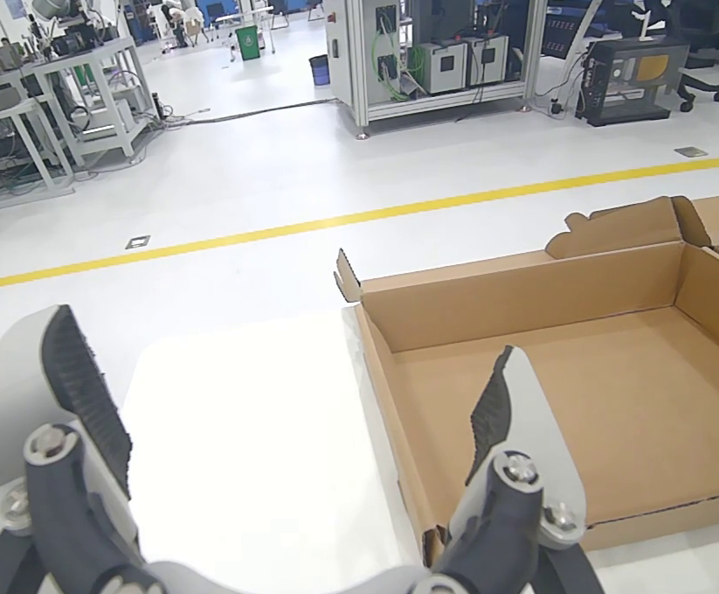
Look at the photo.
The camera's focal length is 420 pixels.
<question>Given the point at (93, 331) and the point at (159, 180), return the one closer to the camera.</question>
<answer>point at (93, 331)</answer>
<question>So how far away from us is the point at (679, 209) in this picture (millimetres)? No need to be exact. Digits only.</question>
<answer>453</answer>
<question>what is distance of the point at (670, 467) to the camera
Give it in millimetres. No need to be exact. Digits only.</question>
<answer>312</answer>
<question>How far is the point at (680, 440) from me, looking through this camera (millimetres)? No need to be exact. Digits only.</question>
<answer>330</answer>
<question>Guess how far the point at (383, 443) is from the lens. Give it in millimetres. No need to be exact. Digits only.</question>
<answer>345</answer>
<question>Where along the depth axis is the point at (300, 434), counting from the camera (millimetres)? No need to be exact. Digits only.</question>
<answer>350</answer>
